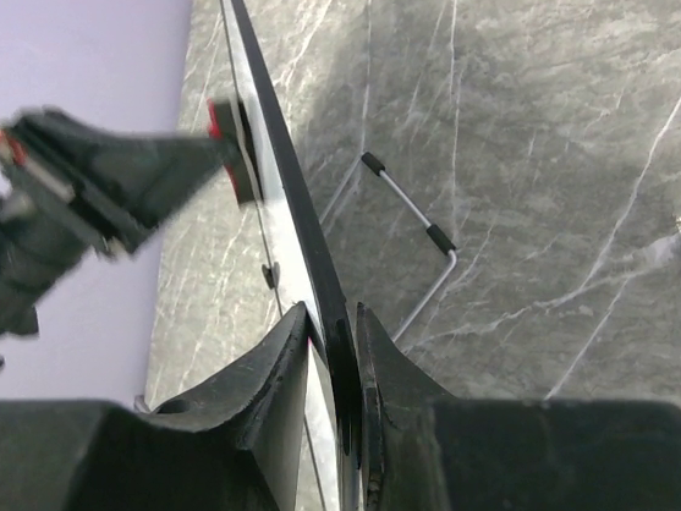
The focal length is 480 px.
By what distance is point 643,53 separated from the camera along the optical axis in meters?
0.275

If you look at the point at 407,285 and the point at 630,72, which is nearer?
the point at 630,72

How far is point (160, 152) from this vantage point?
0.305 meters

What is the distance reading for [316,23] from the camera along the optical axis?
523 millimetres

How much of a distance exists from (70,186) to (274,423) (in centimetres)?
25.4

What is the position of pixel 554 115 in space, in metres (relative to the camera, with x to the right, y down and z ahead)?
(0.142, -0.093, 0.315)

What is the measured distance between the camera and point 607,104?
29.0 cm

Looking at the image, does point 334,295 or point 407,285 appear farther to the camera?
point 407,285

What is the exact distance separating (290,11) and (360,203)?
27.1 cm

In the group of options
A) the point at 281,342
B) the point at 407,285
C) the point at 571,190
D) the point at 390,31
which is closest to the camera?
the point at 281,342

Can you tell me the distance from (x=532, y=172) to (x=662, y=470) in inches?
12.66

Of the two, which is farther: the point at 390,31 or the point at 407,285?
the point at 390,31

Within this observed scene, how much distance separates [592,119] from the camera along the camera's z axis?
29.6 cm

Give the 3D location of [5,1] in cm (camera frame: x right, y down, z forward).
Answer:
(-45.9, -34.8, 66.1)

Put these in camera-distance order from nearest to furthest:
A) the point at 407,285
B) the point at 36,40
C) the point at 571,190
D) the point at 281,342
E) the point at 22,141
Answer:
the point at 281,342 < the point at 22,141 < the point at 571,190 < the point at 407,285 < the point at 36,40

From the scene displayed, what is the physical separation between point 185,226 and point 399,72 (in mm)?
465

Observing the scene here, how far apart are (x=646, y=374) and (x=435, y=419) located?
0.292 meters

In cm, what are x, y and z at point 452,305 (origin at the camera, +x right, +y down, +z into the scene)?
(8.7, 3.8, 37.0)

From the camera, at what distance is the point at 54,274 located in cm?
31.1

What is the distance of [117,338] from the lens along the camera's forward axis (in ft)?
2.767

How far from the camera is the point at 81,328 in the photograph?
803mm

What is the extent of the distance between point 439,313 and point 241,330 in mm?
316

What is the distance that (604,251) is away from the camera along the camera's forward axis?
0.287 meters
